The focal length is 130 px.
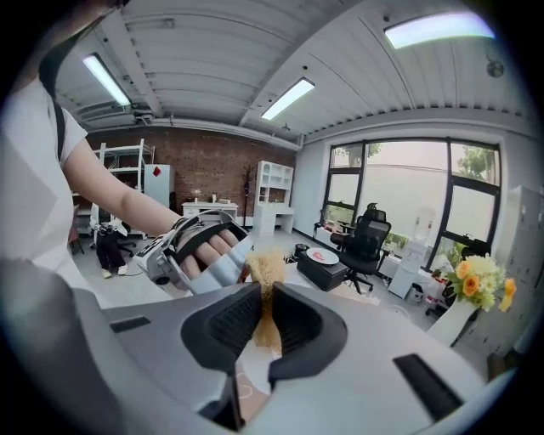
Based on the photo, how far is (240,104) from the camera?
2044mm

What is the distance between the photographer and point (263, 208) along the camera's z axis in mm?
3200

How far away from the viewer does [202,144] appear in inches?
105.58

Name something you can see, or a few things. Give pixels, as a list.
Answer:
- scrubber [265,273]

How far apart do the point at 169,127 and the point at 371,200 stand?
4.85m

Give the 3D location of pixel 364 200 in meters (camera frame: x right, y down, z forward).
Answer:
(2.003, -0.405, 2.309)

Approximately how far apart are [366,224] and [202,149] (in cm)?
376.2

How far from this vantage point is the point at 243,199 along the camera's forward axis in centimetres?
341.9

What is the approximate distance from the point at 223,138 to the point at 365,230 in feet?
11.98

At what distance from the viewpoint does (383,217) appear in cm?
143.4

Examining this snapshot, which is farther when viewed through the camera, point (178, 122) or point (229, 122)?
point (229, 122)

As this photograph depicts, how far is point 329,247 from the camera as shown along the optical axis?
279.4 cm

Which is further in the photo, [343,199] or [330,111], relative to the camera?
[343,199]

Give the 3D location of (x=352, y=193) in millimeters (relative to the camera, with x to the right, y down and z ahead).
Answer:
(1869, -603, 2535)

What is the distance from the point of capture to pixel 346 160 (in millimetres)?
2600

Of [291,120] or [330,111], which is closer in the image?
[330,111]

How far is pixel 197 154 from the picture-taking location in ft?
8.81

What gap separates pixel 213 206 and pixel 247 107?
2.21m
